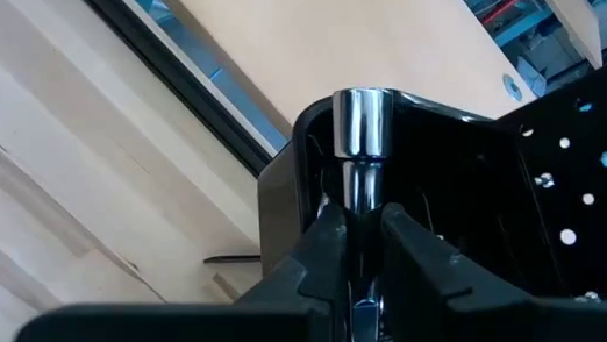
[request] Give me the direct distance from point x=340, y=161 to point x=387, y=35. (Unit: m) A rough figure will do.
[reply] 0.60 m
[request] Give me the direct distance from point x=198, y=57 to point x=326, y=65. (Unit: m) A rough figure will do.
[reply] 0.19 m
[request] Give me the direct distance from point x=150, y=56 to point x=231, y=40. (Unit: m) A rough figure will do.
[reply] 0.11 m
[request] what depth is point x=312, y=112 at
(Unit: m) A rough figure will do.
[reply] 0.11 m
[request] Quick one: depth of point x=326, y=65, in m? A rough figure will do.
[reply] 0.52 m
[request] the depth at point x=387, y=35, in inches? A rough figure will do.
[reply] 25 in
